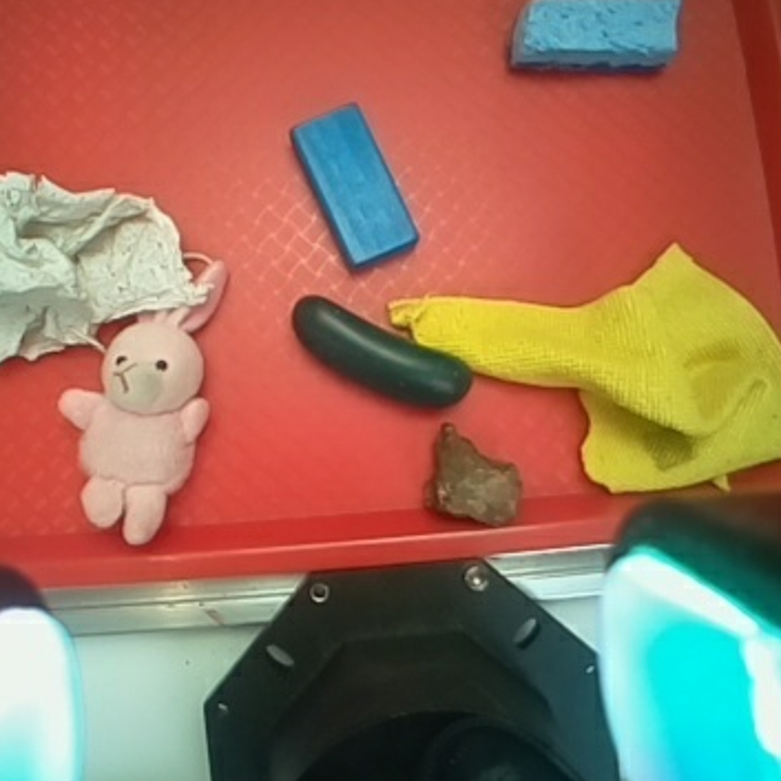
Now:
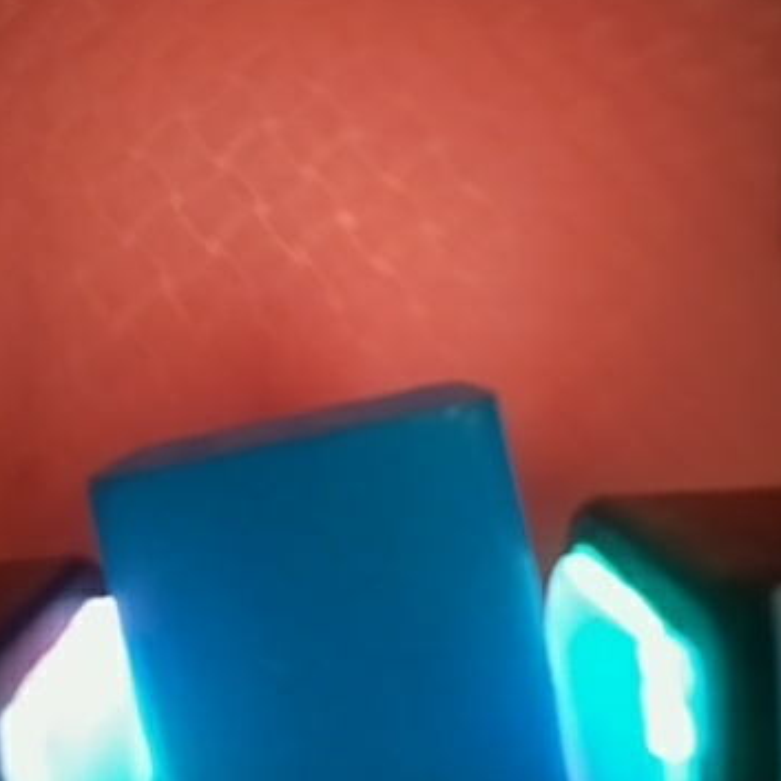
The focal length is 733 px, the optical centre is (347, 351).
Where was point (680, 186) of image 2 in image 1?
[459, 61]
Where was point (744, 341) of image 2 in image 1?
[496, 109]
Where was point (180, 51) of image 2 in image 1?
[282, 52]
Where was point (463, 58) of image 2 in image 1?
[374, 36]
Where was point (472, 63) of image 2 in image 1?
[377, 37]
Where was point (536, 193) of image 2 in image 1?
[408, 73]
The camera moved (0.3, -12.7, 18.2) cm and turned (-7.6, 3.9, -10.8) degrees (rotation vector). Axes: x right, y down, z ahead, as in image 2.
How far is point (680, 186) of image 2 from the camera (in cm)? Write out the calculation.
Match in image 1: (459, 61)
Lens distortion: small
Without the rotation = (459, 61) rotated by (7.6, -3.9, 10.8) degrees = (478, -30)
Parallax in y = -30 - 186 = -216 px
Pixels from centre = -30 - 351 = -381 px
Depth = (focal length * move down - pixels from centre * move ahead) / parallax = (733 * (-12.7) - (-381) * 18.2) / (-216) = (-9309.1 - (-6934.2)) / (-216) = -2374.9 / (-216) = 11.0 cm
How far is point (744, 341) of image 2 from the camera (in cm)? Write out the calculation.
Match in image 1: (496, 109)
Lens distortion: too large to triangulate
Estimated depth ~ 10.8 cm
